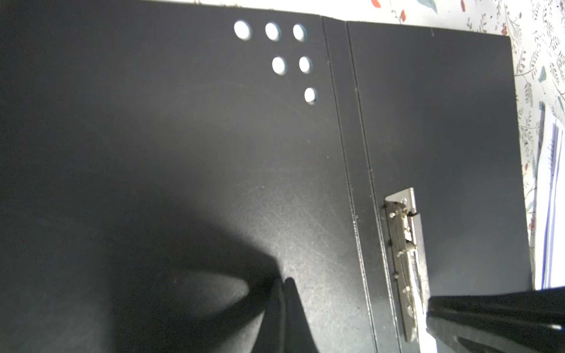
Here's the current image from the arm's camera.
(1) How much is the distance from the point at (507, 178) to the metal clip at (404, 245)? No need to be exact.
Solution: The metal clip at (404, 245) lies at a distance from the point at (507, 178) of about 16cm.
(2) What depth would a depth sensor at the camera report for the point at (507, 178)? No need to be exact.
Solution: The distance between the lens and the point at (507, 178) is 20cm.
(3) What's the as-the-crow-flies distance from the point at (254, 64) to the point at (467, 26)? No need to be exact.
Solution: Between the point at (254, 64) and the point at (467, 26), the distance is 22cm.
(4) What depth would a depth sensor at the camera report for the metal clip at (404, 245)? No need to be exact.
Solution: The z-distance from the camera to the metal clip at (404, 245) is 13cm.
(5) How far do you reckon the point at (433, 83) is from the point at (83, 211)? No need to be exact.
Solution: The straight-line distance between the point at (433, 83) and the point at (83, 211) is 21cm.
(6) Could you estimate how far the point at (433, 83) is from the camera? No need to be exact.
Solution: The distance from the camera to the point at (433, 83) is 15cm.
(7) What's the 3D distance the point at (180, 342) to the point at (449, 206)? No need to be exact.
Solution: The direct distance between the point at (180, 342) and the point at (449, 206) works out to 19cm.
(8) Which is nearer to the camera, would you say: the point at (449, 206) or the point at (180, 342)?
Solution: In the comparison between the point at (449, 206) and the point at (180, 342), the closer to the camera is the point at (180, 342).
